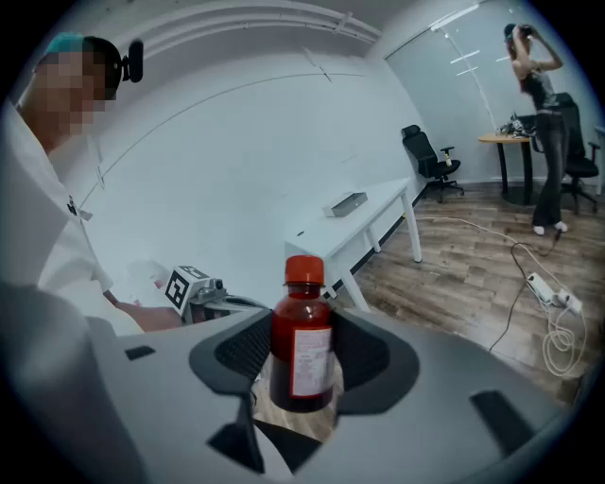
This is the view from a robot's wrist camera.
Distance, the bottle @ (x=302, y=340) to the point at (x=288, y=250)? [inches]
Answer:
~41.7 inches
camera to the point at (x=405, y=280) distance pls
[inches]
Answer:
~40.7 inches
how far the point at (x=405, y=280) from the point at (x=362, y=351)
[inches]
Answer:
~51.3 inches
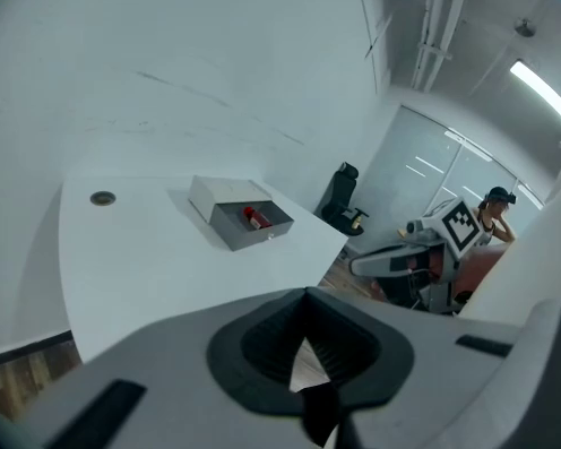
Distance, the point at (x=360, y=251) to the box @ (x=223, y=192)? [inches]
Answer:
~99.8 inches
camera to the box @ (x=223, y=192) distance pls
[inches]
Answer:
~19.1 inches
how far the point at (x=311, y=176) from the point at (x=431, y=197)
[inches]
Answer:
~72.8 inches
